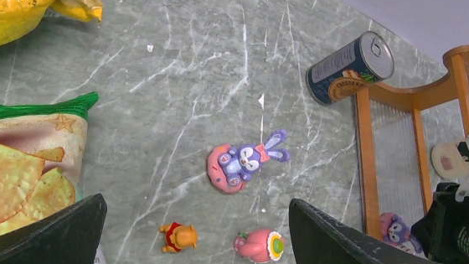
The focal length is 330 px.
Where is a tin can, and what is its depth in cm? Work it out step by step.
Pixel: (363, 64)
Endpoints: (337, 51), (360, 87)
Span in the image = sqrt((360 - 337)**2 + (87 - 51)**2) = 43 px
Real span ~ 6.4 cm
Depth = focal length * real span / span in the image = 330 * 6.4 / 43 = 49.1 cm
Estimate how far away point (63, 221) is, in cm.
11.0
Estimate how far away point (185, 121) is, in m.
0.414
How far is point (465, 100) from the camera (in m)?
0.465
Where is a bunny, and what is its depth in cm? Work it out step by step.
Pixel: (239, 163)
Endpoints: (223, 169), (282, 148)
Span in the image = sqrt((282 - 223)**2 + (169 - 148)**2) = 63 px
Real span ~ 7.5 cm
Depth = focal length * real span / span in the image = 330 * 7.5 / 63 = 39.3 cm
